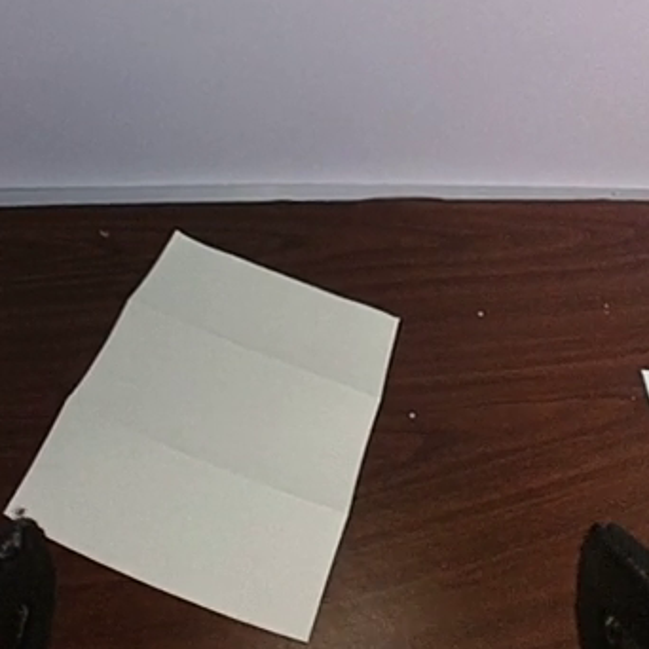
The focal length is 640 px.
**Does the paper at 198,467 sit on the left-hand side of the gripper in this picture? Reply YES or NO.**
YES

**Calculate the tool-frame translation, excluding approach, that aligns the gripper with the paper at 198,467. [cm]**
7.1 cm to the left, 19.4 cm down

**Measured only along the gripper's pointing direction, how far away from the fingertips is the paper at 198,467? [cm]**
21.4 cm

